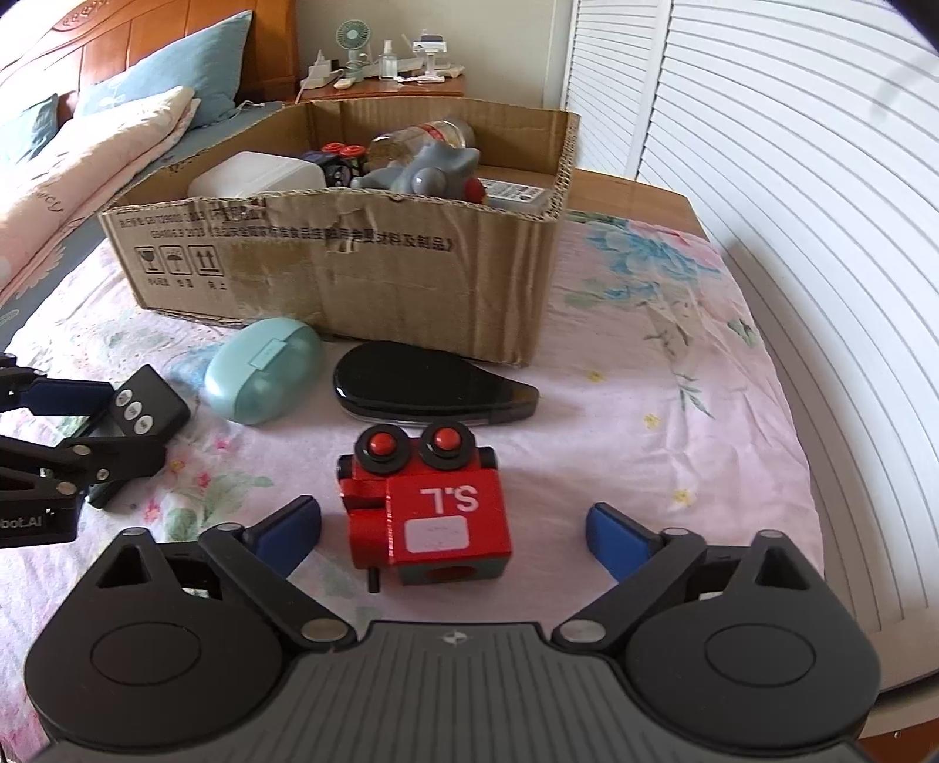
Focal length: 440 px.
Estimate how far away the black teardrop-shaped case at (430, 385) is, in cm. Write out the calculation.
Real size ≈ 8.6 cm
Opposite edges: (334, 376), (538, 397)
Size in the image = √((538 - 334)² + (397 - 376)²) = 205 px
Distance from the camera = focal length · real size / size in the image = 440 · 8.6 / 205 = 18.5 cm
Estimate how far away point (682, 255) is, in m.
0.271
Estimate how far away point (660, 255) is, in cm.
27.0
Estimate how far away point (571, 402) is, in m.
0.186
